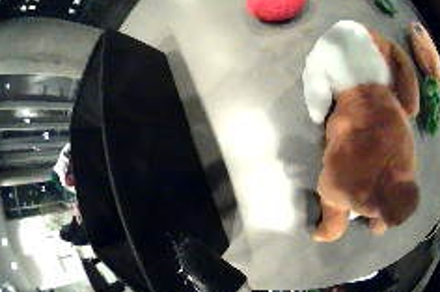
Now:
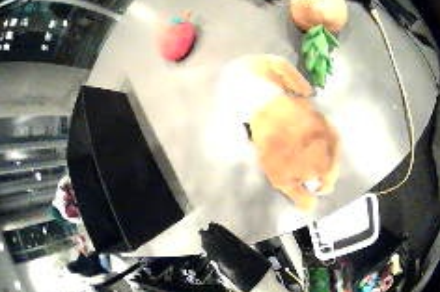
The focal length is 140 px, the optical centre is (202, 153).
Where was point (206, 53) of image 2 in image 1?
[317, 28]
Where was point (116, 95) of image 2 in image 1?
[151, 53]
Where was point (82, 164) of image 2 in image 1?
[87, 133]
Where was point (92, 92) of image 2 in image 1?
[119, 36]
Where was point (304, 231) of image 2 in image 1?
hidden
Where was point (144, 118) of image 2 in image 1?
[192, 91]
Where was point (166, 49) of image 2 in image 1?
out of view
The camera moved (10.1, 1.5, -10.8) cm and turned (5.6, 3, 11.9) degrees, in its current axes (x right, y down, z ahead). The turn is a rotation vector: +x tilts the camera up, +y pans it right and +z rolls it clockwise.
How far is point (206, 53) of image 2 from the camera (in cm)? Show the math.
Same point in image 1: (317, 28)
Lens distortion: too large to triangulate
Depth ~ 23.3 cm
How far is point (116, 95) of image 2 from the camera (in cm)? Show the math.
Same point in image 1: (151, 53)
Lens distortion: too large to triangulate
Depth ~ 33.8 cm
